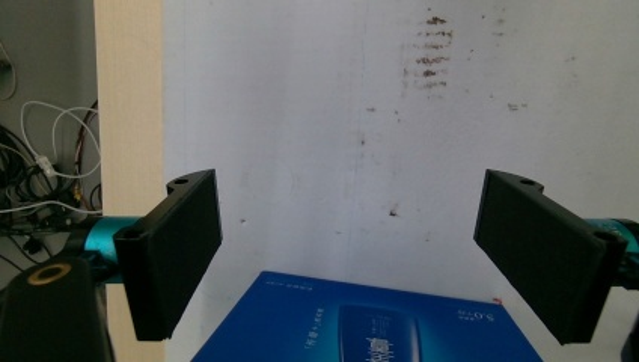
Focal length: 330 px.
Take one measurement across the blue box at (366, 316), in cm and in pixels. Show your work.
Physical size ≈ 25.4 cm
Opposite edges: (226, 316), (510, 316)
Size in pixels = 510 − 226 = 284 px
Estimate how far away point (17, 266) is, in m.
1.17
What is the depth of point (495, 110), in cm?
29.3
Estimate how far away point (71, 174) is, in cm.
110.2
